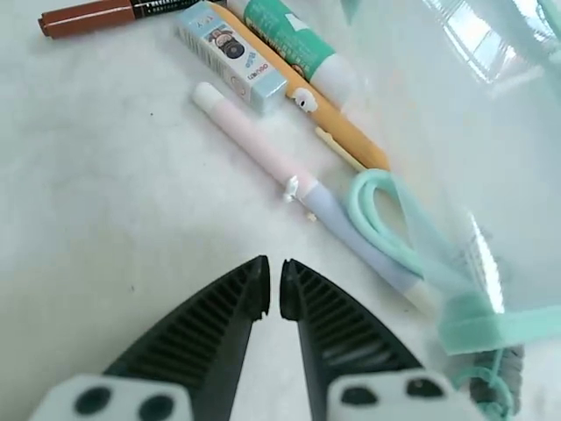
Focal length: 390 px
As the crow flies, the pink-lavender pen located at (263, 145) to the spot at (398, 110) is 3.0 inches.
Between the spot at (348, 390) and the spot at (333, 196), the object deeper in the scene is the spot at (333, 196).
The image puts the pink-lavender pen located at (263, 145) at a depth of 6.9 inches.
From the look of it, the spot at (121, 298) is 6.1 inches from the camera.
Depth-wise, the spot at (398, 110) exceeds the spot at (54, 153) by 1.3 inches.
